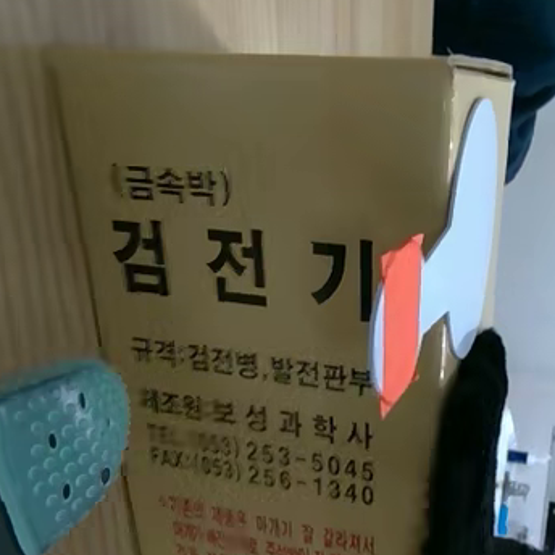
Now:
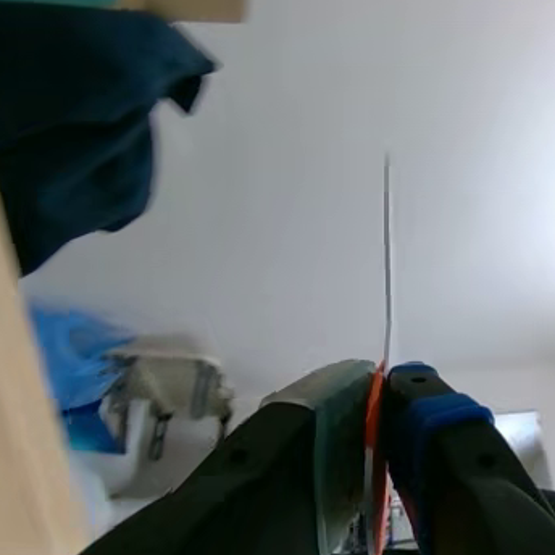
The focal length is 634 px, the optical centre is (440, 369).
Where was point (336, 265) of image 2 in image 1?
out of view
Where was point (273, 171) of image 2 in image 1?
out of view
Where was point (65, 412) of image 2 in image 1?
hidden
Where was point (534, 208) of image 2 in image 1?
out of view
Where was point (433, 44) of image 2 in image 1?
out of view
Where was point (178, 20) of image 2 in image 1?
out of view
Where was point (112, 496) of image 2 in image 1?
hidden
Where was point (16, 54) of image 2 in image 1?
[475, 28]
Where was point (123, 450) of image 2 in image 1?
hidden
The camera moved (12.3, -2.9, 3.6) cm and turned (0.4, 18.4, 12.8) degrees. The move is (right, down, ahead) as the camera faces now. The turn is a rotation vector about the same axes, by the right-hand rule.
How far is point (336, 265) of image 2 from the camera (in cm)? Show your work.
Same point in image 1: out of view, so can't triangulate
Depth by eye ≈ 178.7 cm
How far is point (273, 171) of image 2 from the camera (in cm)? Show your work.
Same point in image 1: out of view, so can't triangulate
Depth by eye ≈ 141.7 cm
